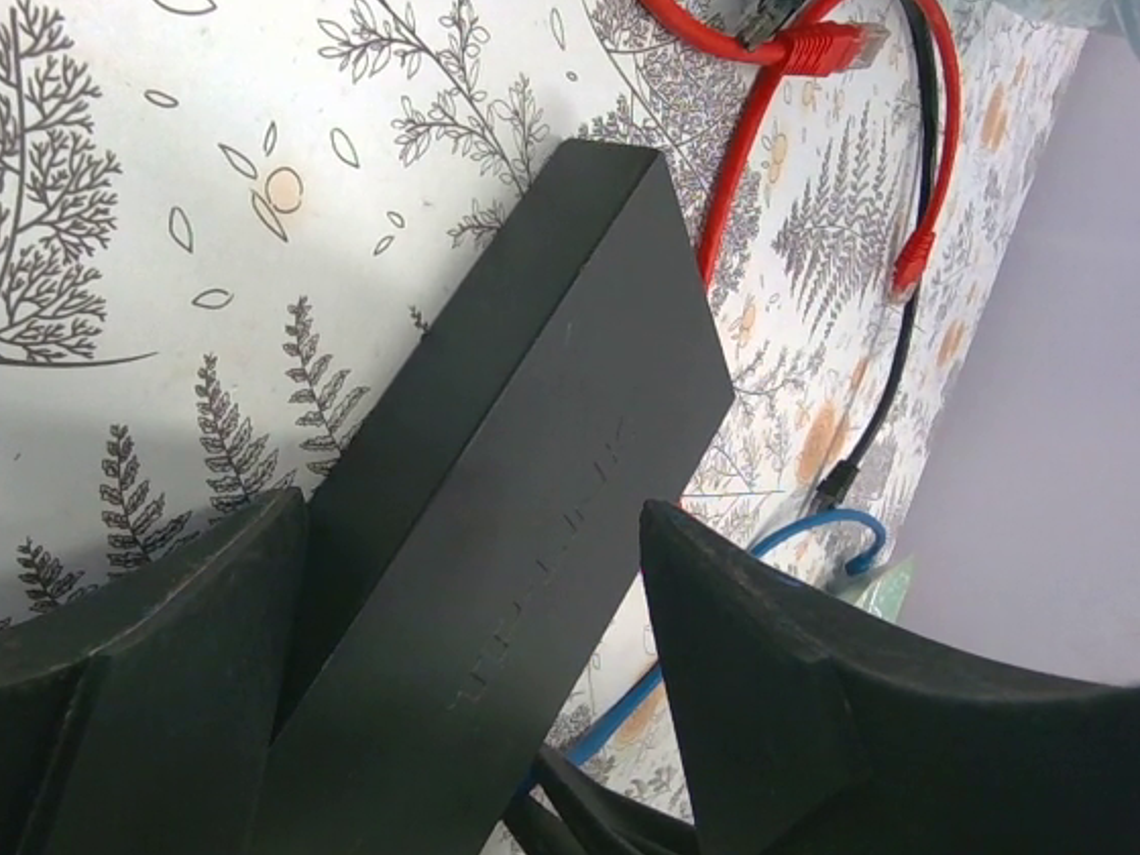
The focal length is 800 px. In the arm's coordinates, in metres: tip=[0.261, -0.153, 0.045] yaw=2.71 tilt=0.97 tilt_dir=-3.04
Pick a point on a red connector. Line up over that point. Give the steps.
Red connector: at (831, 49)
Where the gripper would land: (458, 509)
Error right in the image ≈ 0.160 m
Error up in the image ≈ 0.079 m
Image right, in the arm's axes = (cos(yaw), sin(yaw)) = (cos(2.71), sin(2.71)) = (-0.908, 0.418)
Image up, in the arm's axes = (-sin(yaw), cos(yaw)) = (-0.418, -0.908)
Move = error right × image right + error up × image up = 0.160 × (-0.908, 0.418) + 0.079 × (-0.418, -0.908) = (-0.178, -0.005) m
New position = tip + move = (0.261, -0.153) + (-0.178, -0.005) = (0.083, -0.158) m
Length of the move = √((-0.178)² + (-0.005)²) = 0.178 m
Lined up already (within 0.02 m)? 0.178 ≥ 0.02, so no
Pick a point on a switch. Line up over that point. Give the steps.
Switch: at (516, 514)
Where the gripper would land: (458, 509)
Error right in the image ≈ 0.017 m
Error up in the image ≈ -0.009 m
Image right, in the arm's axes = (cos(yaw), sin(yaw)) = (cos(2.71), sin(2.71)) = (-0.908, 0.418)
Image up, in the arm's axes = (-sin(yaw), cos(yaw)) = (-0.418, -0.908)
Move = error right × image right + error up × image up = 0.017 × (-0.908, 0.418) + (-0.009) × (-0.418, -0.908) = (-0.012, 0.015) m
New position = tip + move = (0.261, -0.153) + (-0.012, 0.015) = (0.249, -0.138) m
Length of the move = √((-0.012)² + 0.015²) = 0.019 m
Lined up already (within 0.02 m)? 0.019 < 0.02, so yes
